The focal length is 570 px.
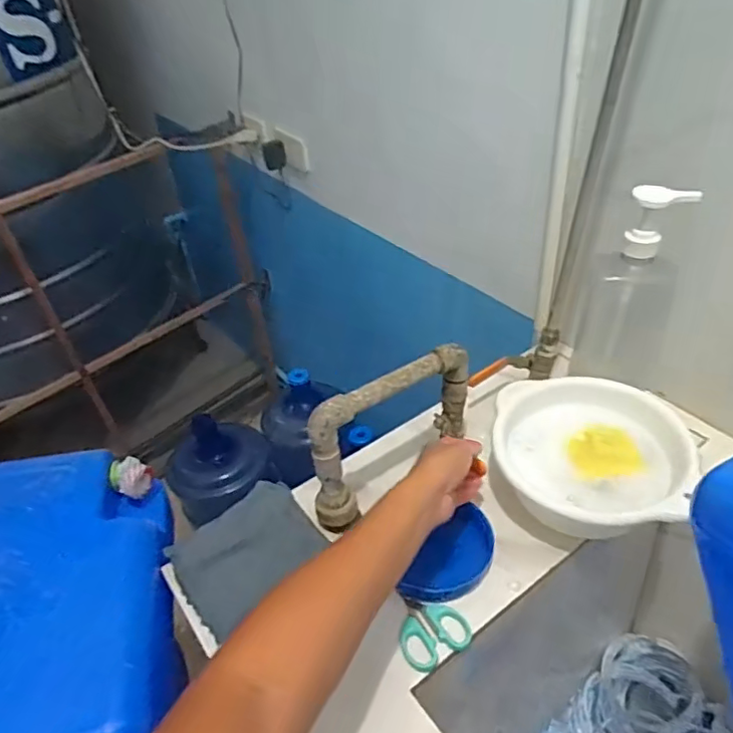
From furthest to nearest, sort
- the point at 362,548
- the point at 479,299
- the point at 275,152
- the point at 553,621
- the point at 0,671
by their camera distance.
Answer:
the point at 275,152 → the point at 479,299 → the point at 553,621 → the point at 0,671 → the point at 362,548

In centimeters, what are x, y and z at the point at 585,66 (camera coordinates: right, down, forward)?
(25.0, -33.9, 67.3)

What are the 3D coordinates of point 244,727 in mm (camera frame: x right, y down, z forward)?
(-63, 186, 285)

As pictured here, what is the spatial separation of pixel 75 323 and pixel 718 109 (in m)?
1.59

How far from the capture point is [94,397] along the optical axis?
1644 mm

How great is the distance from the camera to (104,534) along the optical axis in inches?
23.53

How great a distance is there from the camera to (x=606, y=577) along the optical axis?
2.801 feet

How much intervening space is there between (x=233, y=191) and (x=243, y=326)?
1.629ft

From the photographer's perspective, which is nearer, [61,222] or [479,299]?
[479,299]

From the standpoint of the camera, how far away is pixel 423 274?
122.3cm

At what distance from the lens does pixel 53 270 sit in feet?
4.86

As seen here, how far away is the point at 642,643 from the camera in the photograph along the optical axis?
798 millimetres

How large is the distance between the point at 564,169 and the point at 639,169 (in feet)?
0.37

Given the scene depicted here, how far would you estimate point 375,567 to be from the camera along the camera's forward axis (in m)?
0.40

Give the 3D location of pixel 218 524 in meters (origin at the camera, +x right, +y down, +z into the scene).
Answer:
(-0.162, 0.174, 0.623)

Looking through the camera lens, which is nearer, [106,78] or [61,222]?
[61,222]

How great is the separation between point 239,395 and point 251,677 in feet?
5.91

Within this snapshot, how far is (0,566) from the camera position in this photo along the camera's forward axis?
1.820 ft

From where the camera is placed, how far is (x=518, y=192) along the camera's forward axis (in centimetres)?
95.4

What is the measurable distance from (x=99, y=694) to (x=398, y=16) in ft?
3.82

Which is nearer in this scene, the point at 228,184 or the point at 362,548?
the point at 362,548

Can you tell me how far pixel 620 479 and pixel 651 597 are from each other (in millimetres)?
365

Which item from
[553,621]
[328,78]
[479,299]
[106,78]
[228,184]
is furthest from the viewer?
[106,78]
